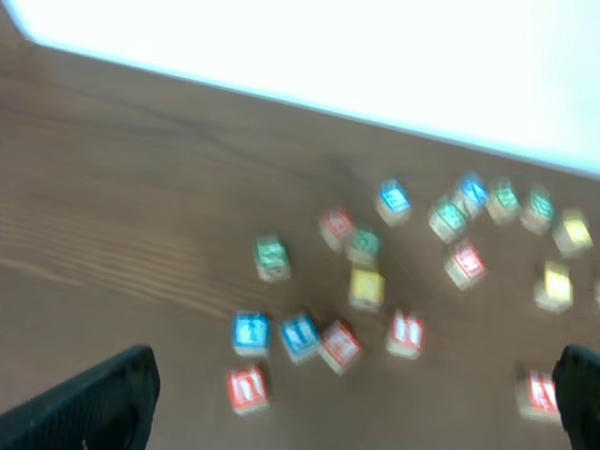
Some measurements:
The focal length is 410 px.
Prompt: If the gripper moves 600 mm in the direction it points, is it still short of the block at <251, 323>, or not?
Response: no

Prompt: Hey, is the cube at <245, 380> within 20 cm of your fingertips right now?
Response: no

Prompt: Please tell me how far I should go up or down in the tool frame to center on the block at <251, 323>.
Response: down: 194 mm

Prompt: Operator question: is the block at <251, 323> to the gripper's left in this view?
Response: yes

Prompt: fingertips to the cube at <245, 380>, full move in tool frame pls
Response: left: 99 mm, down: 223 mm, forward: 204 mm

